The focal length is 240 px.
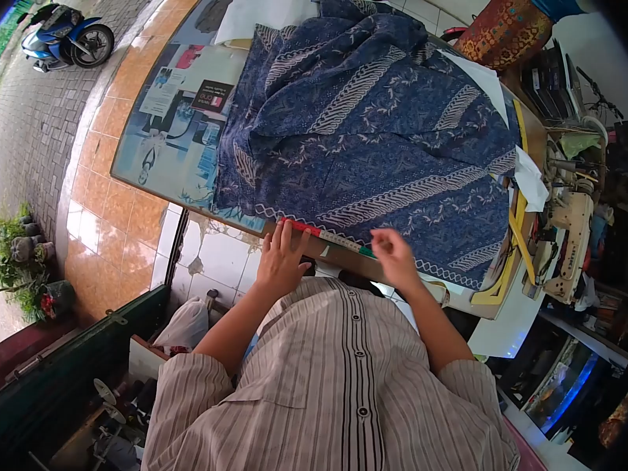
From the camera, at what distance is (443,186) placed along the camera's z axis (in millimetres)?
531

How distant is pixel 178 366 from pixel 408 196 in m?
0.569

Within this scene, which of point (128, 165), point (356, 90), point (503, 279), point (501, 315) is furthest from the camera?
point (501, 315)

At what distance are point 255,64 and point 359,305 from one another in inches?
21.82

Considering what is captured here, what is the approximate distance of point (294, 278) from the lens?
0.489m

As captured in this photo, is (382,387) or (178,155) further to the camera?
(178,155)

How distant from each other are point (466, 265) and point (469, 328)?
0.350 m

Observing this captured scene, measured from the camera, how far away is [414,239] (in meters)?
0.550

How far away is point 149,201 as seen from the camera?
4.405 feet

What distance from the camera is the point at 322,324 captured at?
341mm

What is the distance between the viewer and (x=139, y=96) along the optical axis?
0.466 m

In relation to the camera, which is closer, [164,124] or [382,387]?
[382,387]

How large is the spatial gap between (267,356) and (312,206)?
32.7 centimetres

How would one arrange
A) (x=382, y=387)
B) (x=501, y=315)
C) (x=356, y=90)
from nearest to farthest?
(x=382, y=387) → (x=356, y=90) → (x=501, y=315)

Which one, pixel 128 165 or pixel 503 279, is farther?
pixel 503 279

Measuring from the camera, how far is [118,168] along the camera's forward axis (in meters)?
0.496

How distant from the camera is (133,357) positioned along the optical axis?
642 millimetres

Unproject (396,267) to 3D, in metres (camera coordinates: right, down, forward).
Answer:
(0.149, 0.057, 0.418)

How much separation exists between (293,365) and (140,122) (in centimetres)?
68.5

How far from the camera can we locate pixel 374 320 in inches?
13.94

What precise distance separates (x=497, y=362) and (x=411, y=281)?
1.571 metres

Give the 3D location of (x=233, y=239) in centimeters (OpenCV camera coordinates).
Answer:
(-47.1, 2.2, 137.0)

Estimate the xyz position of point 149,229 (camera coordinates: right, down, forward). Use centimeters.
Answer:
(-110.0, -4.3, 135.0)
